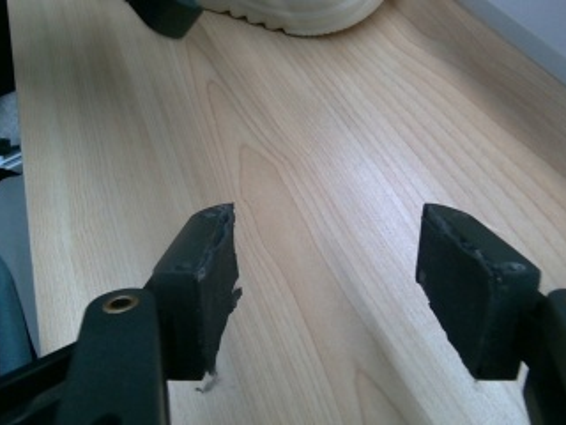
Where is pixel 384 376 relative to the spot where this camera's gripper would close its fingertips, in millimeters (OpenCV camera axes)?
(27, 55, 35)

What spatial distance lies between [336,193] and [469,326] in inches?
4.63

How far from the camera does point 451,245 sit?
8.2 centimetres

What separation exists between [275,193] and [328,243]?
1.53 inches

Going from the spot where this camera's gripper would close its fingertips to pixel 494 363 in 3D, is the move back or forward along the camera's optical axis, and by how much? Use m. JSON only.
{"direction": "back", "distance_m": 0.039}

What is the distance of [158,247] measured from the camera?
195mm

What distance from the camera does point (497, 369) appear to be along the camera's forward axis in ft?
0.24

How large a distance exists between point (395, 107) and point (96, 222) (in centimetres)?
17.3

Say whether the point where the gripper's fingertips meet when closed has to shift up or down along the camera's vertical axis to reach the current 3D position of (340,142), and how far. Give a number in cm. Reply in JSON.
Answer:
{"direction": "up", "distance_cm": 4.5}

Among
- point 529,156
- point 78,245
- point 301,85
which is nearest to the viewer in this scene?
point 529,156

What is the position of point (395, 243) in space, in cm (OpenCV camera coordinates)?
(5.1, 1.4, 17.1)

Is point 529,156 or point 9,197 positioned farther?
point 9,197

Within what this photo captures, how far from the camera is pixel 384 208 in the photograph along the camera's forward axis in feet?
0.59

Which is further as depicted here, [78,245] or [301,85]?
[301,85]

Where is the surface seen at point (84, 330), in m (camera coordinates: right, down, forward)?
(-0.033, 0.019, 0.064)

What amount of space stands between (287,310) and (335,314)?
0.02 metres

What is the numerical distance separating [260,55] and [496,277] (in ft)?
0.71

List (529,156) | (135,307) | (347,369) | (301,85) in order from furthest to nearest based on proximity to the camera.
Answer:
(301,85) → (529,156) → (347,369) → (135,307)

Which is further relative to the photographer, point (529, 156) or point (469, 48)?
point (469, 48)

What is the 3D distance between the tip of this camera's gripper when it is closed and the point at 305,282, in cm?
6.3

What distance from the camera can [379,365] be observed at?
0.15 m

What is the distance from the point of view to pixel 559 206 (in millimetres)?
163

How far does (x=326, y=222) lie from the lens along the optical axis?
182 mm

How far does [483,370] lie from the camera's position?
7.3cm

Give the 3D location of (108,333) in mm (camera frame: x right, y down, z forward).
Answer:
(-28, 20, 63)

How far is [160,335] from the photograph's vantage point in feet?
0.21

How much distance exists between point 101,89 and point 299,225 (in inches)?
6.92
